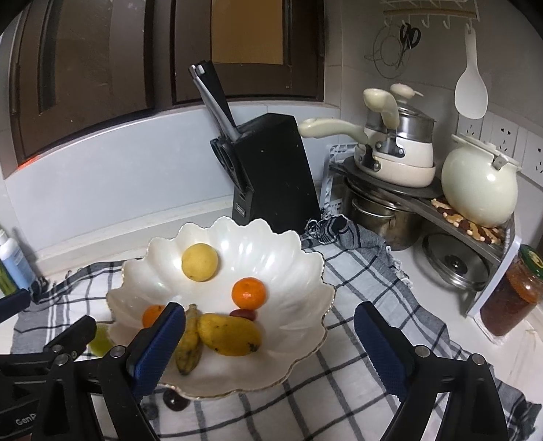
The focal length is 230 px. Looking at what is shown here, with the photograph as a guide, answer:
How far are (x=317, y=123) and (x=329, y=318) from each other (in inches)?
10.65

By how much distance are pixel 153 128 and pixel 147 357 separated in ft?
1.275

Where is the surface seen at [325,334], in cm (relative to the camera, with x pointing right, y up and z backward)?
(5.2, -10.8, -19.1)

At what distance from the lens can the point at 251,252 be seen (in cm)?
35.8

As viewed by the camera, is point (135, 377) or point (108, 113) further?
point (108, 113)

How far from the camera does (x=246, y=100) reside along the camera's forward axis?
45.1 centimetres

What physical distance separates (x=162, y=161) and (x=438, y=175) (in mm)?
550

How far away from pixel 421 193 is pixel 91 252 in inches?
25.94

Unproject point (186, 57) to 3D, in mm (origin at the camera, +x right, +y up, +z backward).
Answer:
(-168, 336, -348)

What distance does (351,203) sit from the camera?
431 mm

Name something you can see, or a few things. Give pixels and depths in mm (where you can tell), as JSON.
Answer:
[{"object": "cream kettle", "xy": [479, 186]}, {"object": "dark red date", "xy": [243, 313], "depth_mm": 266}, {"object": "white scalloped bowl", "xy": [303, 282], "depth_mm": 300}, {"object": "jar", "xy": [516, 300]}, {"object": "black knife block", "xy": [270, 172], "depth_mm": 348}]

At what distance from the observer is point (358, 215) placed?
0.414 metres

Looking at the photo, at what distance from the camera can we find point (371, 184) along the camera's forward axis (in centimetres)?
37.2

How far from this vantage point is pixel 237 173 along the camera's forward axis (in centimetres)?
34.4

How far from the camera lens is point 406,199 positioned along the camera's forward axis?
0.330 m

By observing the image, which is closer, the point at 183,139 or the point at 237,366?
the point at 237,366

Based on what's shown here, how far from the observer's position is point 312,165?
0.473 metres

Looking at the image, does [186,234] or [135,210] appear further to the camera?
[135,210]
